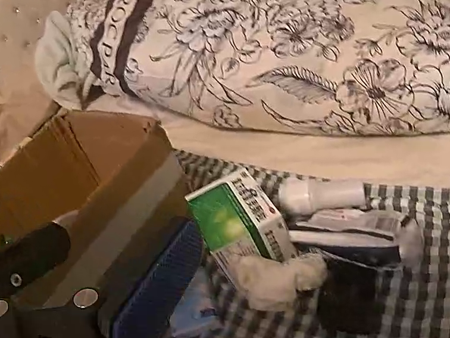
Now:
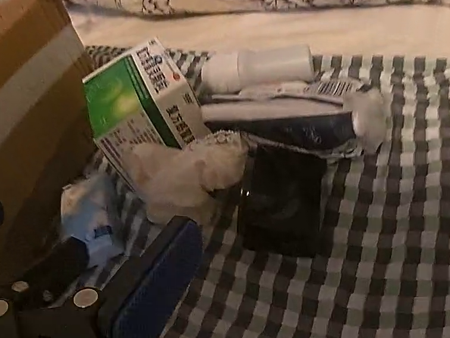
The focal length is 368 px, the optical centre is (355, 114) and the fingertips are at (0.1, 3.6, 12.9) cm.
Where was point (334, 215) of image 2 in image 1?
[382, 306]
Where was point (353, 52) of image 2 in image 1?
[395, 182]
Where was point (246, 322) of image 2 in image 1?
out of view
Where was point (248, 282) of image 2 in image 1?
out of view
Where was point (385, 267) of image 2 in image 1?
out of view
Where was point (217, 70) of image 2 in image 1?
[293, 195]
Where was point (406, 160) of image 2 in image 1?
[433, 269]
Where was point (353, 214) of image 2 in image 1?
[395, 306]
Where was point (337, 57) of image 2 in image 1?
[382, 186]
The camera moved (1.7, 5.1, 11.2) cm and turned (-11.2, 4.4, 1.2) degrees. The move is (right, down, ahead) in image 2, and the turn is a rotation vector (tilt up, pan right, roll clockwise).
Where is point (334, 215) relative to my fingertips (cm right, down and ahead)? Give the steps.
Match in image 1: (382, 306)
Lens distortion: too large to triangulate
Depth by eye ≈ 23.1 cm
Right of the camera ≈ -1.4 cm
Down from the camera ≈ 6.5 cm
From the fingertips = (right, down, depth) - fingertips = (-1.4, 6.5, 23.1) - (0.1, 3.6, 12.9) = (-1.5, 2.9, 10.2) cm
Is that point where the fingertips would close? no
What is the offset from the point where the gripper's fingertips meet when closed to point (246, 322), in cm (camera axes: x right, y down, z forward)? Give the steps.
Match in image 1: out of view, so can't triangulate
Depth by eye ≈ 18.3 cm
Right of the camera ≈ -6.4 cm
Down from the camera ≈ 12.1 cm
From the fingertips = (right, down, depth) - fingertips = (-6.4, 12.1, 18.3) - (0.1, 3.6, 12.9) = (-6.5, 8.5, 5.4) cm
Is that point where the fingertips would close? no
